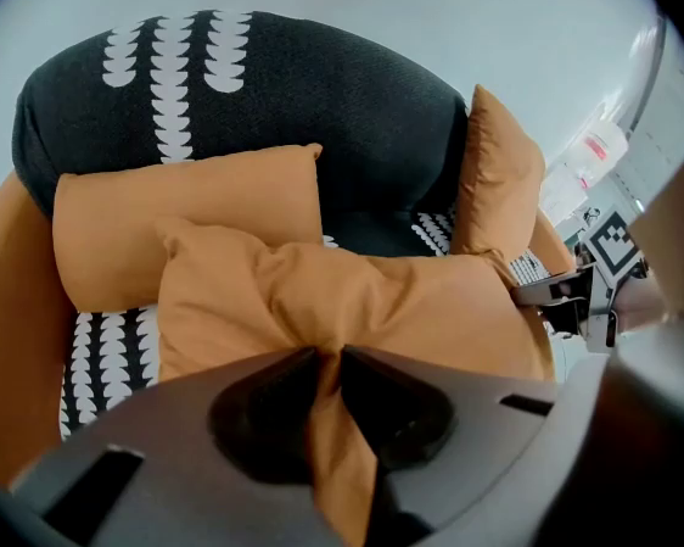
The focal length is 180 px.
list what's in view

sofa, three orange-tan pillows, two grippers, square marker

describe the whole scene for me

A gripper in the foreground is pinching an orange-tan pillow over a small sofa with a black and white patterned cover. Two more pillows of the same color rest on the sofa, one against the back and one at the right side. Another gripper with a black and white square marker is at the right, also at the edge of the held pillow.

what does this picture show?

A wrist-view shot of a gripper holding an orange-tan pillow above a black and white patterned sofa with more pillows on it.

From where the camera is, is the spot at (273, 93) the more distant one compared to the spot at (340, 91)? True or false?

False.

